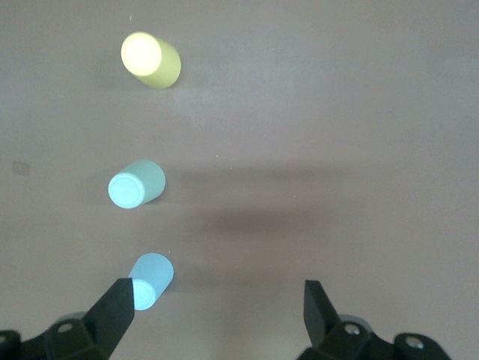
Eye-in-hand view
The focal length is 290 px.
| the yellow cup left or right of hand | left |
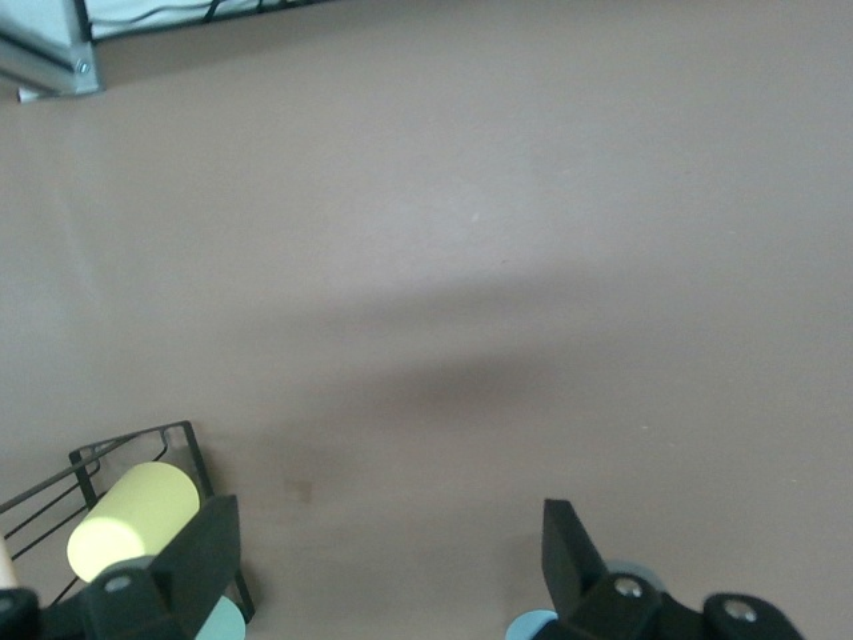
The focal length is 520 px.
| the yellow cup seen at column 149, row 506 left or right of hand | left |
